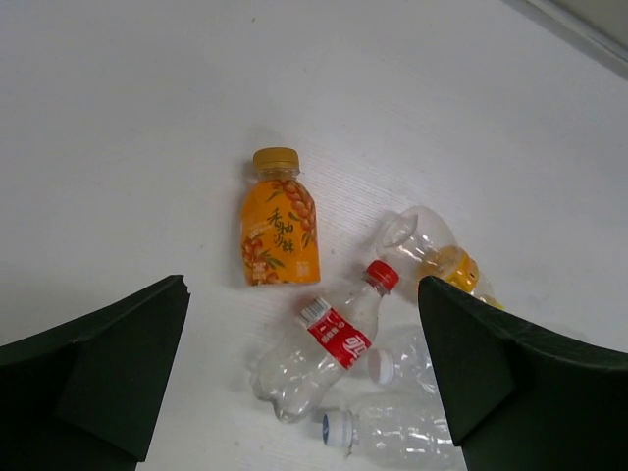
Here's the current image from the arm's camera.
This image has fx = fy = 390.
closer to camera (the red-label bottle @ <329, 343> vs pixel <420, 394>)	red-label bottle @ <329, 343>
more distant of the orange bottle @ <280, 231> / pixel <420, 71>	pixel <420, 71>
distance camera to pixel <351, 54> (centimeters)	37.9
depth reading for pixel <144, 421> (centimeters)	11.4
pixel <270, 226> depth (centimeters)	30.5
